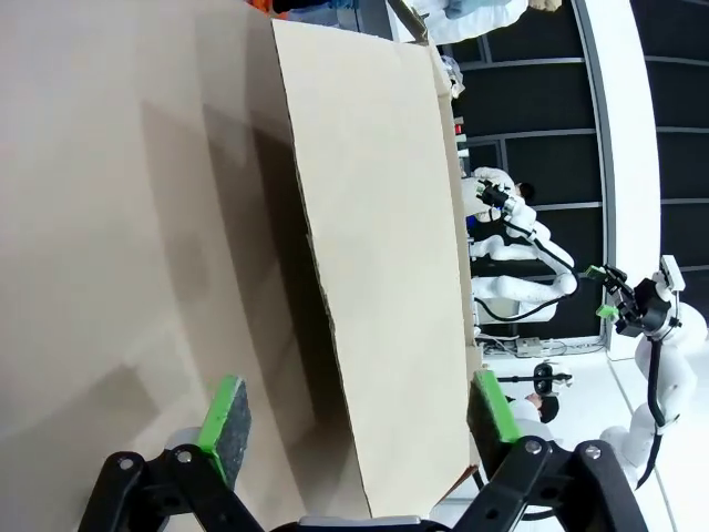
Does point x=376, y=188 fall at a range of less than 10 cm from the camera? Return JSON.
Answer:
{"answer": false}
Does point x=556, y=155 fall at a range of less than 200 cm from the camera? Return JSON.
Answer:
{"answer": false}
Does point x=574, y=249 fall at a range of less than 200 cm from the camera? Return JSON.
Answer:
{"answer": false}
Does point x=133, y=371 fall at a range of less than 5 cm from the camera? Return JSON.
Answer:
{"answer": false}
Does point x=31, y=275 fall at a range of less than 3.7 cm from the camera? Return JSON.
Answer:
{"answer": false}
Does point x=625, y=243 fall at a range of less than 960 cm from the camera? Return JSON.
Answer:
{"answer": true}
